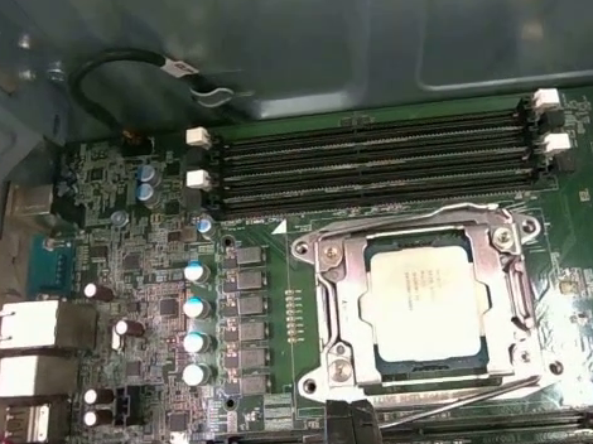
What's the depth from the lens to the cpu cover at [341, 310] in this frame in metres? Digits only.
0.197
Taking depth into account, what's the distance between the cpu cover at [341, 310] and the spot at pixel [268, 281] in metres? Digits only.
0.034
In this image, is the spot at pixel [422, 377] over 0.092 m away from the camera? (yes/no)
yes
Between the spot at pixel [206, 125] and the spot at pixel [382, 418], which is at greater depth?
spot at pixel [206, 125]
